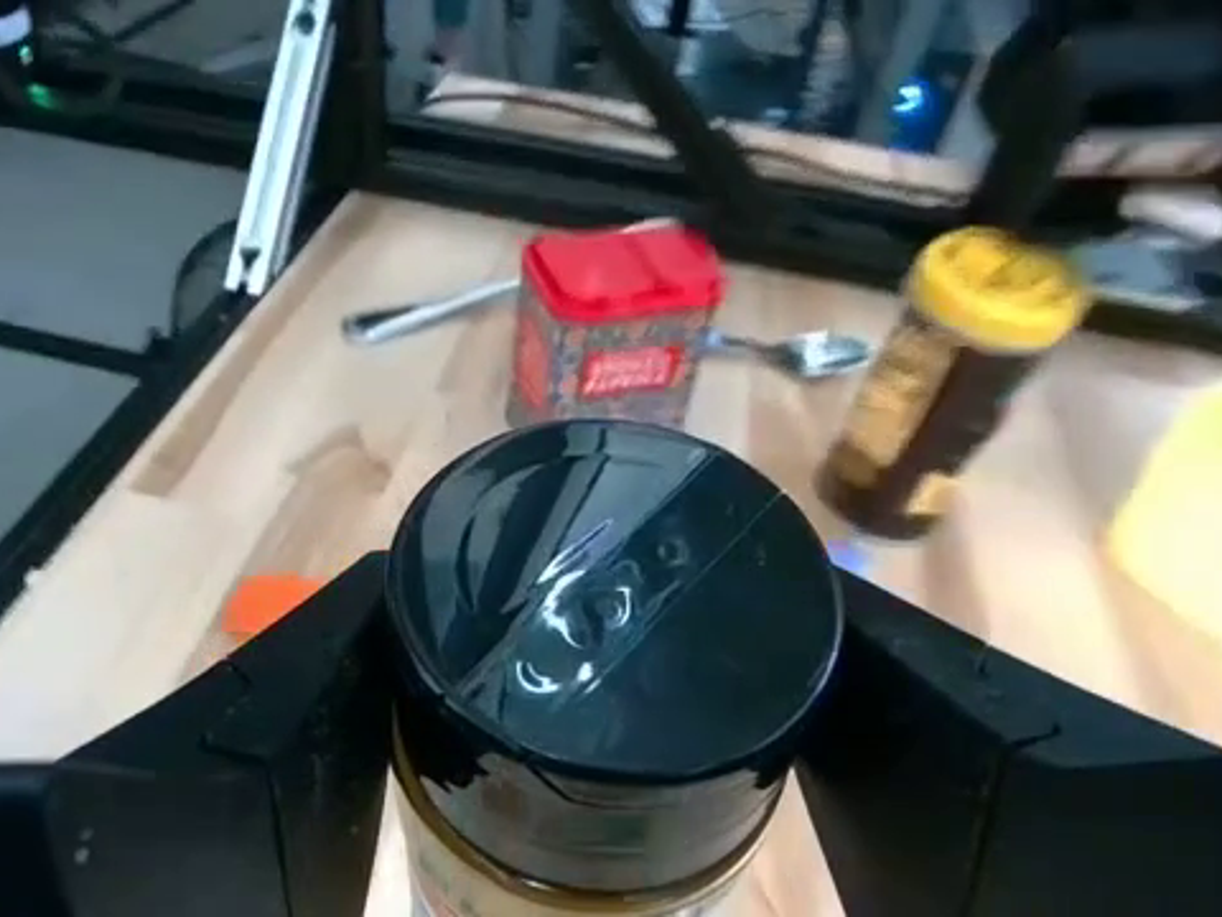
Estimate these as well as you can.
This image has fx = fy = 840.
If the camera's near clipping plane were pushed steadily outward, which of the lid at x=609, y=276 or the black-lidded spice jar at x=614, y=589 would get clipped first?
The black-lidded spice jar.
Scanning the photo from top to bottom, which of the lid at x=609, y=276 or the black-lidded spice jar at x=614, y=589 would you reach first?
The lid.
